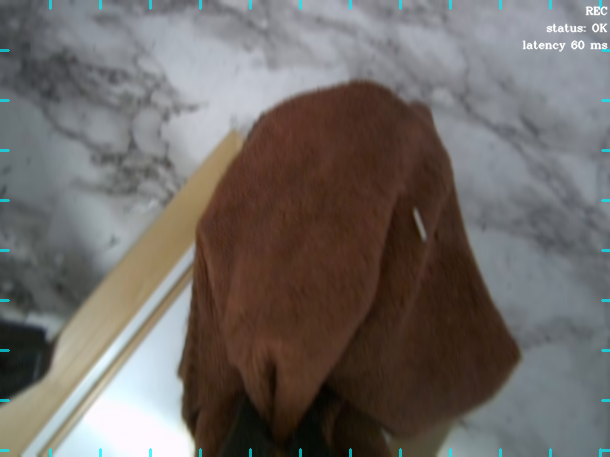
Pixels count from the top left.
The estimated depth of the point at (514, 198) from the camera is 15.2 cm.
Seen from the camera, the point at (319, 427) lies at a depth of 6.7 cm.
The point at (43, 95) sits 11.0 cm from the camera.
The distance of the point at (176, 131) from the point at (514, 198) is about 18.2 cm.
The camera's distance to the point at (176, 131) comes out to 12.1 cm.
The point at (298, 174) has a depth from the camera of 9.0 cm.
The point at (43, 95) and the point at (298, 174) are 13.4 cm apart.
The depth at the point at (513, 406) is 14.2 cm.
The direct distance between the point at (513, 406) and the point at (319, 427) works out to 12.9 cm.
